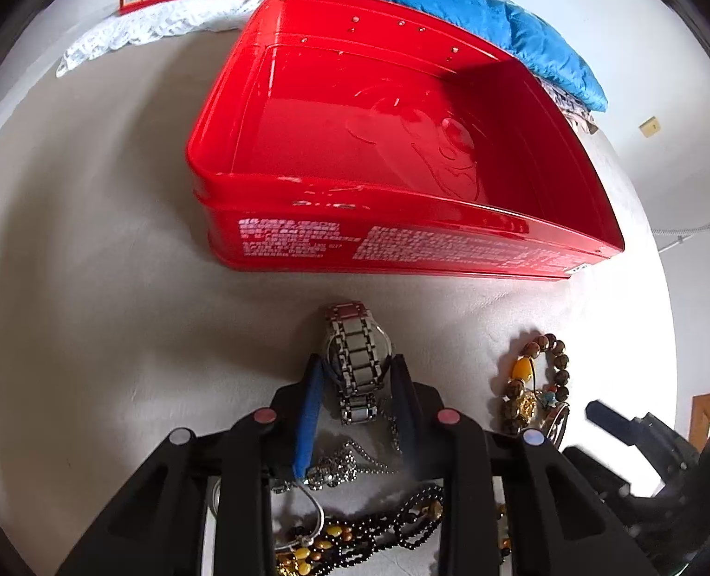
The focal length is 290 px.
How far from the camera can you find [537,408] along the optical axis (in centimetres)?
14.9

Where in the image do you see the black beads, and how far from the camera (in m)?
(393, 523), 0.105 m

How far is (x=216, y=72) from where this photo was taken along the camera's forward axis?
157mm

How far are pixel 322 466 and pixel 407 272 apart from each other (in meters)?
0.103

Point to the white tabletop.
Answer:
[100, 315]

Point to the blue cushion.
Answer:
[517,32]

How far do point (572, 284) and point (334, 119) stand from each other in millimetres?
233

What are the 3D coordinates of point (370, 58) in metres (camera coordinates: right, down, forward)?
(0.014, -0.224, 0.210)

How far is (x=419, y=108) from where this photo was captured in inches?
7.96

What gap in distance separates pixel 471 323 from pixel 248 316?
0.384 ft

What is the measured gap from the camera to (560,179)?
0.185 meters

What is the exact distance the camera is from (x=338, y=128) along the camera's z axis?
168mm

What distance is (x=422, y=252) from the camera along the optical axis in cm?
11.9

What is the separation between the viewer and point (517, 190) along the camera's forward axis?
0.205 metres

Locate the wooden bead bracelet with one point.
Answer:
(541, 380)

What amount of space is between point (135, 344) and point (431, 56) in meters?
0.330

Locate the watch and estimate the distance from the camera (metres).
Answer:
[358, 361], 0.114 metres

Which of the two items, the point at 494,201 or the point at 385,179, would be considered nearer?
the point at 385,179

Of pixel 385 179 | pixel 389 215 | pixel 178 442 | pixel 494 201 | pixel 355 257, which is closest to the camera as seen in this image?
pixel 178 442

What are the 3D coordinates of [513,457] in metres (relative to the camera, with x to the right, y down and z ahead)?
(0.045, 0.048, 0.061)

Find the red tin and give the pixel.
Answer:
(402,249)

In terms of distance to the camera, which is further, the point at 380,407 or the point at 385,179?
the point at 385,179

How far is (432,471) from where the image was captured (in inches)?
2.48
